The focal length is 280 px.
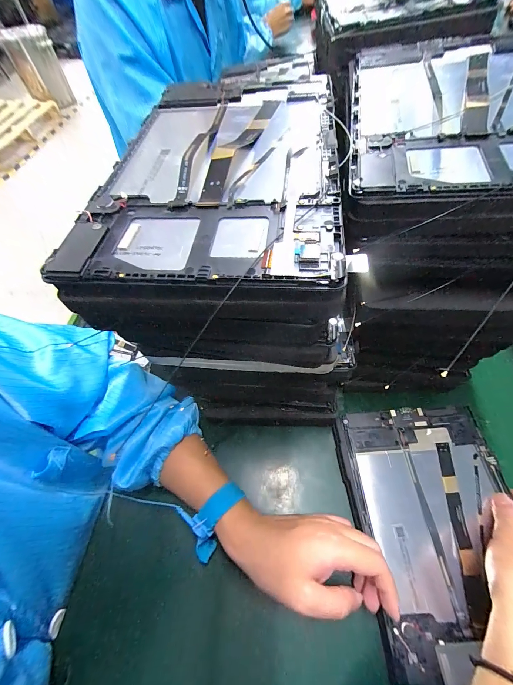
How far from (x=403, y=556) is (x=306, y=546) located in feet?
0.330

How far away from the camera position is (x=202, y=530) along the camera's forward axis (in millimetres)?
259

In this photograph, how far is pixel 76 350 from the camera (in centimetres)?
27.3

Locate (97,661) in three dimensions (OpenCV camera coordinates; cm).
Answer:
(-14.0, 28.0, 24.6)

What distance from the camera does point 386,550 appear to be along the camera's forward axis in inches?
10.06

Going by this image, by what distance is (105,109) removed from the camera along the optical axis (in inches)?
24.26

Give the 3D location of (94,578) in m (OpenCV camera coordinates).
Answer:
(-0.164, 0.239, 0.283)

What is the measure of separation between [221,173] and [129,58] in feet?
1.856

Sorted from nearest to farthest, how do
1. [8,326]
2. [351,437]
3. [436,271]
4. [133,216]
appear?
[133,216] → [436,271] → [8,326] → [351,437]

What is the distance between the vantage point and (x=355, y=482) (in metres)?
0.289

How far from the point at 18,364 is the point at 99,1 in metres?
0.642

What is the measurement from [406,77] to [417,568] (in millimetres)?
457

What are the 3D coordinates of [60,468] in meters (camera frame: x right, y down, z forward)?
(-0.183, 0.117, 0.260)

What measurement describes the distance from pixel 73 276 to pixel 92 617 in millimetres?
327

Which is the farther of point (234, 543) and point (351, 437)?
point (351, 437)

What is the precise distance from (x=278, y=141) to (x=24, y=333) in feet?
0.882

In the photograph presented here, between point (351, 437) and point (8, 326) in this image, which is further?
point (351, 437)

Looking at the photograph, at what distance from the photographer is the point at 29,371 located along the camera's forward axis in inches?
9.14

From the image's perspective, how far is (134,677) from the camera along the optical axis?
242mm

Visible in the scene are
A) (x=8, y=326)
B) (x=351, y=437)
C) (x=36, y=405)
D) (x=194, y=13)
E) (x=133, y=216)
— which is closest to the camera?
(x=133, y=216)

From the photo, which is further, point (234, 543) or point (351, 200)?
point (234, 543)

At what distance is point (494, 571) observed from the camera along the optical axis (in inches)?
8.13

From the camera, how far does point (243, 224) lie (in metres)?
0.148
